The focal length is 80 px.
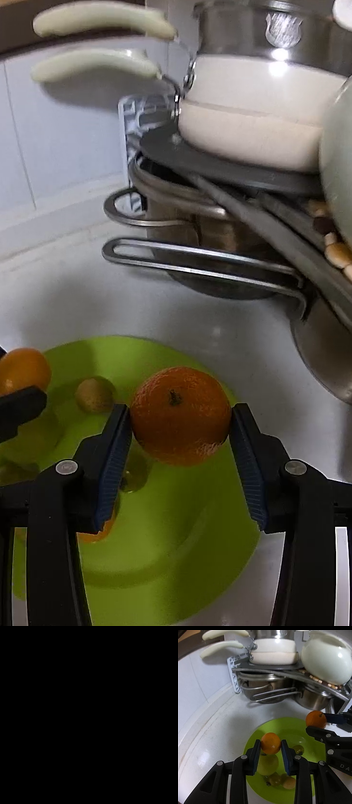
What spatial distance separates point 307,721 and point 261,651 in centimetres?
20.9

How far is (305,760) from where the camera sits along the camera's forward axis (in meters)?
0.066

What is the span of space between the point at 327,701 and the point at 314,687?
86mm

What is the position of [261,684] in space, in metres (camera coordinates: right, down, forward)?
(-0.009, -0.091, 0.216)

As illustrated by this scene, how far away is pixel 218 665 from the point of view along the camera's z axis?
0.709 feet

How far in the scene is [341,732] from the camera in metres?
0.196

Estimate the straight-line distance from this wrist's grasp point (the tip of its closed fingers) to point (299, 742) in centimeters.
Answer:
10.2

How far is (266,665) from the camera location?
201 mm

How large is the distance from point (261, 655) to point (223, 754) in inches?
11.15

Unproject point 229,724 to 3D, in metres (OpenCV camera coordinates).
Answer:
(-0.112, 0.023, 0.242)

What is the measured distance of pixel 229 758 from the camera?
0.177 meters

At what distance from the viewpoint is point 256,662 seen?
206 mm

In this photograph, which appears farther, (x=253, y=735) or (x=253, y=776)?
(x=253, y=735)

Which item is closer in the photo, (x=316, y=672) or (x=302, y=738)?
(x=316, y=672)

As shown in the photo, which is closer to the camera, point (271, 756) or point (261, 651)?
point (271, 756)

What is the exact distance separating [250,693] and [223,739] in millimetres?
170

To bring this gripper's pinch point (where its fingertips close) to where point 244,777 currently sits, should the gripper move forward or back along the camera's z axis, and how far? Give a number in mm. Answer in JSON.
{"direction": "back", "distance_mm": 76}

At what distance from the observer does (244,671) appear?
219 mm

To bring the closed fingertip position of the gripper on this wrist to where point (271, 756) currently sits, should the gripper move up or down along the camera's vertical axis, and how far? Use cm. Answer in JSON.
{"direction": "down", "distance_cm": 3.0}

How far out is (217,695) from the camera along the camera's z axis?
26.9cm

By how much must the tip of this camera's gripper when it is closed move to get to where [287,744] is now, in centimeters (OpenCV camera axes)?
(2.0, -0.4, -2.7)

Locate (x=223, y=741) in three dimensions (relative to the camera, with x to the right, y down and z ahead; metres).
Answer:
(-0.119, 0.067, 0.207)

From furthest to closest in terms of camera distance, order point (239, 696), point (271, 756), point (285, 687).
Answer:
point (239, 696)
point (285, 687)
point (271, 756)

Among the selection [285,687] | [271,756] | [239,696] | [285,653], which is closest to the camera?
[271,756]

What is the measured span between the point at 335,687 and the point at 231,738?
308 millimetres

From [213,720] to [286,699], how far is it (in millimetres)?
281

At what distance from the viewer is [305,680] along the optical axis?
0.164m
